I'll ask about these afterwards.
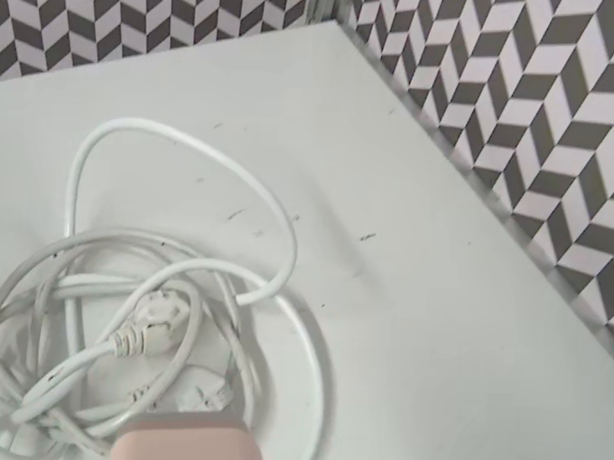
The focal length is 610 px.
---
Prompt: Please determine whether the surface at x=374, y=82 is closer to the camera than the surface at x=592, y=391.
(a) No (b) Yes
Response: a

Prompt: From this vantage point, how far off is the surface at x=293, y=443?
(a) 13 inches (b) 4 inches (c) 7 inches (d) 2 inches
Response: a

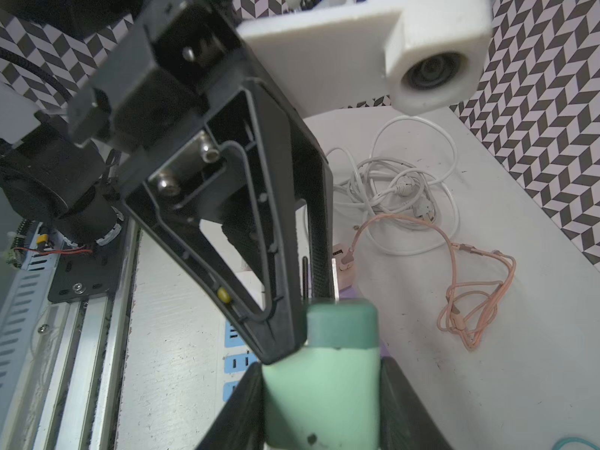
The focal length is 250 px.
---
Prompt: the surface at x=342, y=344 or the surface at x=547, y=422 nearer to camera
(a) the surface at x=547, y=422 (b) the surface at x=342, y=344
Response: b

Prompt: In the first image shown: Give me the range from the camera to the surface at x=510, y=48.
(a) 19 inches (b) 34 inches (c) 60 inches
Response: a

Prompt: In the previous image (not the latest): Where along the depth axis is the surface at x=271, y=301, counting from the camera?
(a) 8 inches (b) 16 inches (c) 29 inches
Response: b

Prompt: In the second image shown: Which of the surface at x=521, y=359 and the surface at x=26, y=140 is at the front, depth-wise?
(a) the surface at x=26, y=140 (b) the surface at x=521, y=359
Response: a

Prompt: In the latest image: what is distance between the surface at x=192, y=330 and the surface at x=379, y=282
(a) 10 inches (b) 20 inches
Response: a

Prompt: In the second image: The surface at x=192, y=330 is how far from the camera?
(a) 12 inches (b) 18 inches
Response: a

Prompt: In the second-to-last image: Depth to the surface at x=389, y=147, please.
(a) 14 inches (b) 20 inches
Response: b

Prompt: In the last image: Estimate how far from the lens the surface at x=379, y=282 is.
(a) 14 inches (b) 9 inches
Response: a

